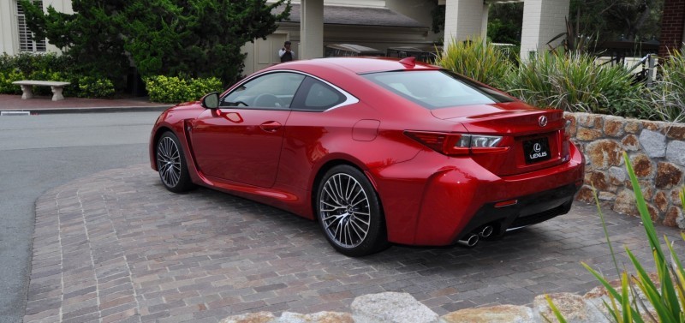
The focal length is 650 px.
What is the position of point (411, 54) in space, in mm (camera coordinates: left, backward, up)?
(-2743, -25719, 4259)

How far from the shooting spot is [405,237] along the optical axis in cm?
463

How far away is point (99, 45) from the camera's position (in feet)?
72.1

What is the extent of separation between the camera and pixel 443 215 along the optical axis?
4434 millimetres

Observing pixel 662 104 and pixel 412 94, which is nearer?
pixel 412 94

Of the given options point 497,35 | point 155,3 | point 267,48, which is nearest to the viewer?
point 155,3

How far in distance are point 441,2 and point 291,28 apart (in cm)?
764

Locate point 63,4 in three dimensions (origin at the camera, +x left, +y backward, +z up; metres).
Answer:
(10.41, -24.14, 5.85)

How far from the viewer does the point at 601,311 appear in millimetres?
3422

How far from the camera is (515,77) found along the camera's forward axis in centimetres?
820

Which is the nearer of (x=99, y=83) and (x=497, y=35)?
(x=99, y=83)

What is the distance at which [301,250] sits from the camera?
5.30m

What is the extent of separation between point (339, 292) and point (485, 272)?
116cm

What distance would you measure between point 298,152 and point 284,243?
780mm

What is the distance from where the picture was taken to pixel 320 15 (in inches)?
1001

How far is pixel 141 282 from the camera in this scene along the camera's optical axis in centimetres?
458

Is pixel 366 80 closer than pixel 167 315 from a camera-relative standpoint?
No

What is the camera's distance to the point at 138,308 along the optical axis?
414cm

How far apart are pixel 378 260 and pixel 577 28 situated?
301 inches

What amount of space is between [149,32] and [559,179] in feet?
58.9

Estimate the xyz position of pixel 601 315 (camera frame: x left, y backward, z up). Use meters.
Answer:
(-1.36, -3.38, -0.81)

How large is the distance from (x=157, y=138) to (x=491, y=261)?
4230 mm

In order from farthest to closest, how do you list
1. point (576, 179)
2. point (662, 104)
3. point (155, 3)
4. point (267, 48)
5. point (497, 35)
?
1. point (497, 35)
2. point (267, 48)
3. point (155, 3)
4. point (662, 104)
5. point (576, 179)
